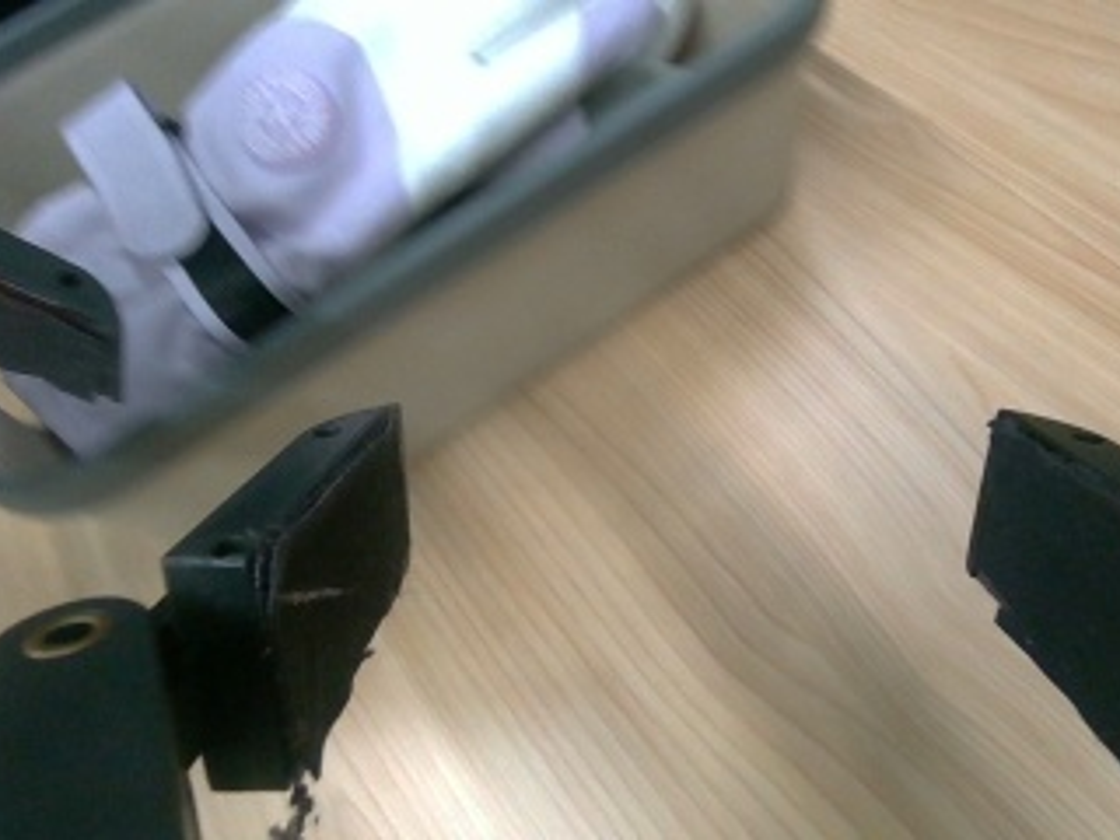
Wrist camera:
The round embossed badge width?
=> 0.027 meters
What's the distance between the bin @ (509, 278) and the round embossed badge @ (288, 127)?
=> 0.088 meters
